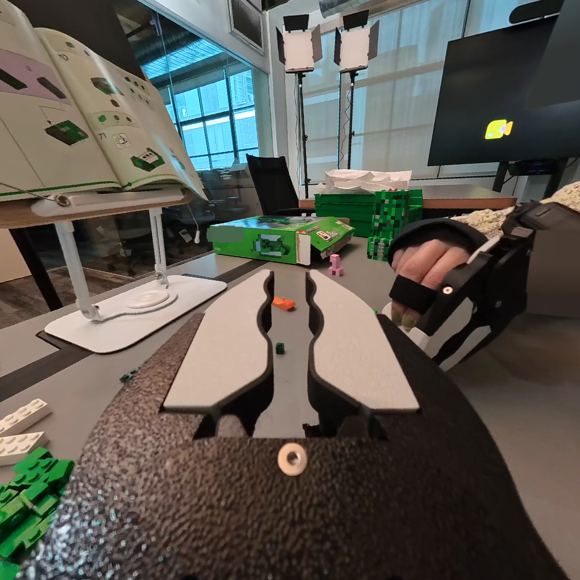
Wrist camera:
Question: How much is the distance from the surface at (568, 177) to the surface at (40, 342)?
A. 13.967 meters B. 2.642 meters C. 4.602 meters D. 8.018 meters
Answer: C. 4.602 meters

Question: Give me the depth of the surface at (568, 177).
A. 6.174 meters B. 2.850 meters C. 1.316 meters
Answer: B. 2.850 meters

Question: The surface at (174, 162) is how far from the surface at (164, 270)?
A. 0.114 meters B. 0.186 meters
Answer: B. 0.186 meters

